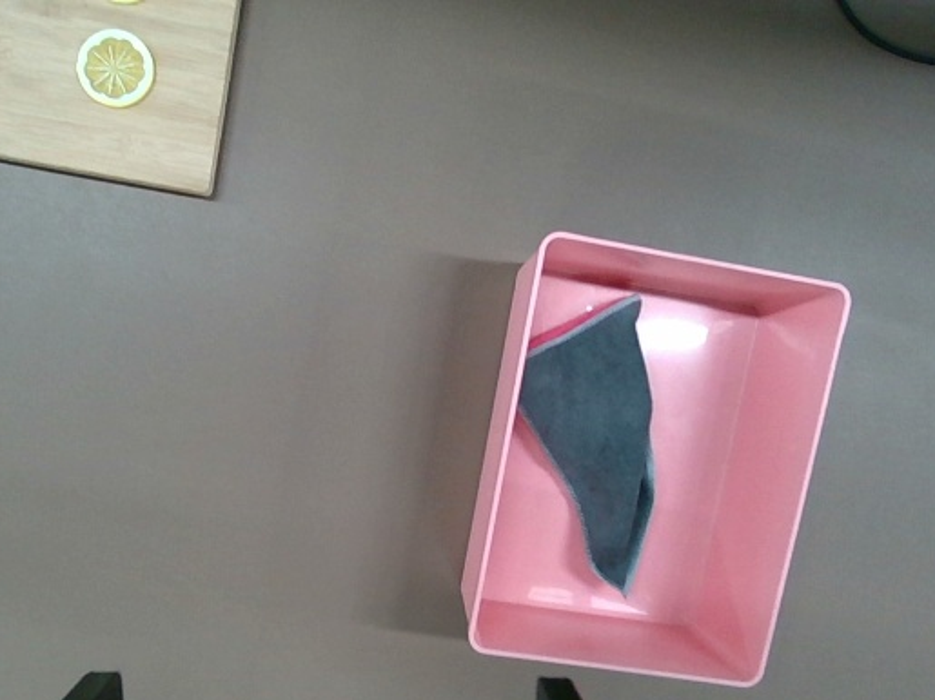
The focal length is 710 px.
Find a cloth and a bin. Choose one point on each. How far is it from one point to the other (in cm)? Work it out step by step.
Cloth: pixel (596, 425), depth ≈ 60.8 cm
Bin: pixel (785, 488), depth ≈ 55.6 cm
Offset in the image plane ≈ 14.5 cm
Depth offset = 60.8 − 55.6 = 5.2 cm
Total distance = √(offset in the image plane² + depth offset²) = √(14.5² + 5.2²) = 15.4 cm
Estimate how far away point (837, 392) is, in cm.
62.9
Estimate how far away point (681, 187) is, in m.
0.603
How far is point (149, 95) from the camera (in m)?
0.565
